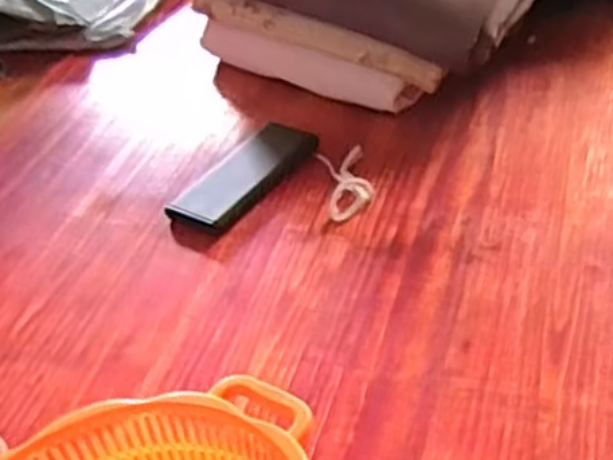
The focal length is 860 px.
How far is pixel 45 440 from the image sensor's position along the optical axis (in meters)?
0.522

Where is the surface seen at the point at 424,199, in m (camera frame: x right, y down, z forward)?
(0.104, -0.026, 0.743)

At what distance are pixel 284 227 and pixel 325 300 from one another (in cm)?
9.8

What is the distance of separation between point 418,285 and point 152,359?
20.8cm

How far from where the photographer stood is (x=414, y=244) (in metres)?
0.703

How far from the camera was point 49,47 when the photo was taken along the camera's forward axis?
106.7cm

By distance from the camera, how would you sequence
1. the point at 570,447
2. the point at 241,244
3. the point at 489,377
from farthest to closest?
the point at 241,244 > the point at 489,377 > the point at 570,447

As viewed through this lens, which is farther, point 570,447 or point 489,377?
point 489,377

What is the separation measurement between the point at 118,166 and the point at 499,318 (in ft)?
1.382

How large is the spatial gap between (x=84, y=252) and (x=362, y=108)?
0.984ft

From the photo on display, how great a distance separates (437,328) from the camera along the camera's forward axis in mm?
629

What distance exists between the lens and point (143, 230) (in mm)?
785

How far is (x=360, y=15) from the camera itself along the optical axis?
82.1 cm

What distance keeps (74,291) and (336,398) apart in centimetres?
26.0

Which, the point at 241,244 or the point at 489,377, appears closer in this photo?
the point at 489,377

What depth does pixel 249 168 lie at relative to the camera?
0.811m

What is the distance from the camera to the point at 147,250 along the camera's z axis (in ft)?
2.503

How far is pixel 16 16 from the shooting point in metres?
1.103

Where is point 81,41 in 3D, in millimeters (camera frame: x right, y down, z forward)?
(-262, -225, 1067)

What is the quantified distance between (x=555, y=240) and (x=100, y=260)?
0.386 meters

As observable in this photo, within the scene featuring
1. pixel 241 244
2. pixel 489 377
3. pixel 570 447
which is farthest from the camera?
pixel 241 244

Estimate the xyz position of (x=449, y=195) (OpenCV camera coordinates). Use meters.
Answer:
(0.126, -0.030, 0.741)
